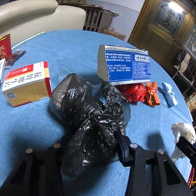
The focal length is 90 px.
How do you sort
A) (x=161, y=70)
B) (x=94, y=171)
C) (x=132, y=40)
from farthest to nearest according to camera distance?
1. (x=132, y=40)
2. (x=161, y=70)
3. (x=94, y=171)

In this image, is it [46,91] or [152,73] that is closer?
[46,91]

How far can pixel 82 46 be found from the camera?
0.305m

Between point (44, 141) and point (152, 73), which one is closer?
point (44, 141)

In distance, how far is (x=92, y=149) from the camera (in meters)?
0.082

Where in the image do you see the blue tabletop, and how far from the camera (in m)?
(24, 128), 0.106 m

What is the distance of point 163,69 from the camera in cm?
206.4

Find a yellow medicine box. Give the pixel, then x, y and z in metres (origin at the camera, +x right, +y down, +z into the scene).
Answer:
(26, 84), at (-0.101, -0.021, 0.105)

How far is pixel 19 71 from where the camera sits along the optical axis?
4.35 inches

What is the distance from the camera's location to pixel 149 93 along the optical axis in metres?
0.195

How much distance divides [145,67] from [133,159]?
0.138 meters

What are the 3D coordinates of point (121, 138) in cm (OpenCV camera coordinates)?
(2.4, 4.0, 8.5)

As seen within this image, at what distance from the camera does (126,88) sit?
0.553 feet

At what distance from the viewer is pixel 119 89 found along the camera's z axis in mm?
181

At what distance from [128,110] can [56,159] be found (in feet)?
0.325

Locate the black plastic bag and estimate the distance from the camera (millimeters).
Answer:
(91, 121), 88 millimeters

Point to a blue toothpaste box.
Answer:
(125, 64)

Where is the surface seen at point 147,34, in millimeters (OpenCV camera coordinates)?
(1224, -1590, 1688)

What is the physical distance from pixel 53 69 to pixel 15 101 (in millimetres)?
116

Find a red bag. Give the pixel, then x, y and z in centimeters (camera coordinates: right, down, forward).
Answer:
(134, 92), at (6.7, -1.1, 16.5)

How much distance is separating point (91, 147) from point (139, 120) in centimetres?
12.5

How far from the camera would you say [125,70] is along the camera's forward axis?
128 millimetres
